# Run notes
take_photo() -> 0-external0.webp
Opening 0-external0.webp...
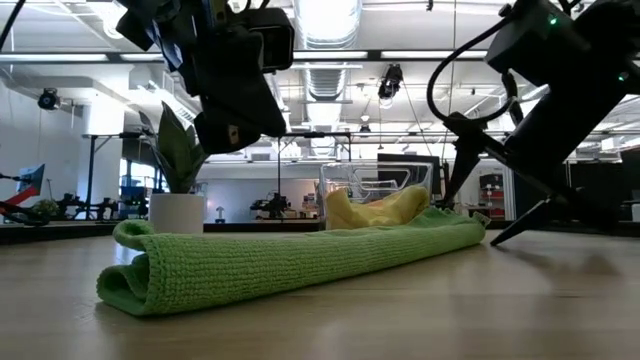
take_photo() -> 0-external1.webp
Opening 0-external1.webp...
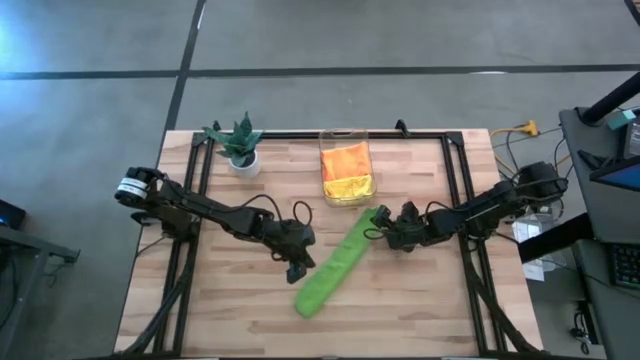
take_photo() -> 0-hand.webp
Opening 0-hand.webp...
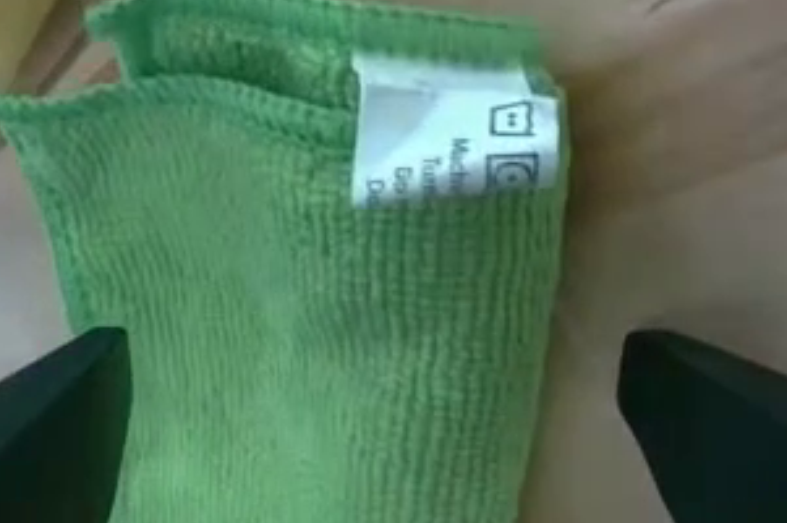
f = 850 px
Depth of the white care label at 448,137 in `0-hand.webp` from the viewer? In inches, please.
3.9 inches
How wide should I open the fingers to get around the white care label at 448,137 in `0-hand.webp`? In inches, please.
0.6 inches
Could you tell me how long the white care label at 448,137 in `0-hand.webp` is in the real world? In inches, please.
0.9 inches
